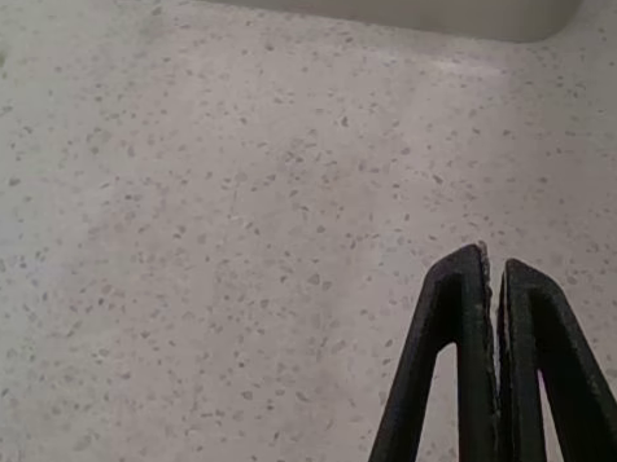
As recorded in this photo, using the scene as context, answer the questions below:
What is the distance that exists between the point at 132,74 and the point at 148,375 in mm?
150

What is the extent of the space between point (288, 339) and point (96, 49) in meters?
0.178

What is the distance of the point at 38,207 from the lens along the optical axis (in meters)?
0.367

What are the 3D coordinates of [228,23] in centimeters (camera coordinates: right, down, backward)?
(-3.6, -9.6, -41.3)

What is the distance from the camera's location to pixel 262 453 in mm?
298

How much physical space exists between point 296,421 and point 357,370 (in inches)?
1.15

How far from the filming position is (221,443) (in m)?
0.302

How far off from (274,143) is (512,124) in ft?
0.339

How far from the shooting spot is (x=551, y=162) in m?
0.352

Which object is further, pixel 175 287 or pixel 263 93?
pixel 263 93

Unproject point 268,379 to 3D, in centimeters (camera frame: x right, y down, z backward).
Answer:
(-1.4, 5.6, -31.3)

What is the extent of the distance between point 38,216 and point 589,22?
0.261 meters

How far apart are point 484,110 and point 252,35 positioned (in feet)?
0.377

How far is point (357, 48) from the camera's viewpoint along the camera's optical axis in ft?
1.306

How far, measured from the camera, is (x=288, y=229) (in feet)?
1.141

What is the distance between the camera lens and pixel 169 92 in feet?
1.292

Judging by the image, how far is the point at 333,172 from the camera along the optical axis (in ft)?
1.184

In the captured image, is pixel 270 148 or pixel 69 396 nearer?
pixel 69 396

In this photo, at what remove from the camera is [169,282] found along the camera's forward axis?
1.117 ft

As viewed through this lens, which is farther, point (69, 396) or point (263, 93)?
point (263, 93)

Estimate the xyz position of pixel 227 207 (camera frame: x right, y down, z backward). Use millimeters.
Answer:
(-32, -9, -357)
